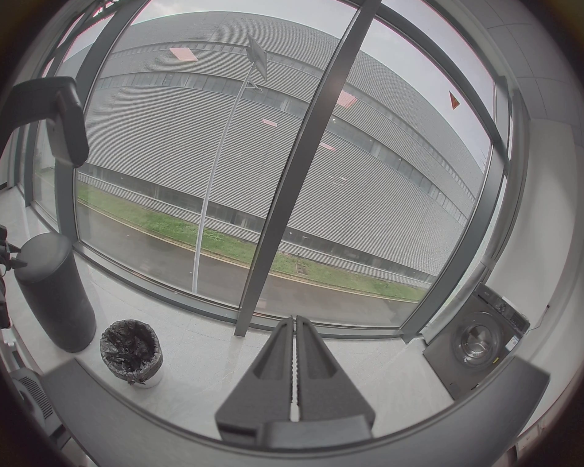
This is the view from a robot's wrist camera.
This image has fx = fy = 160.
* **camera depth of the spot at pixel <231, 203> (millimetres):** 694
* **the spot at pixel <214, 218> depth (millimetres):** 706
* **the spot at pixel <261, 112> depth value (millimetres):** 568
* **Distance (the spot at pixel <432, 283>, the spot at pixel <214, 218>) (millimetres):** 1699
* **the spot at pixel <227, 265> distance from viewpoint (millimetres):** 797
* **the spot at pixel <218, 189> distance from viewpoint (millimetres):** 664
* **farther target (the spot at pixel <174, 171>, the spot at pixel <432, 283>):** spot at pixel <432, 283>
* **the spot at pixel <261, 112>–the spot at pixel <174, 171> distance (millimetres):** 476
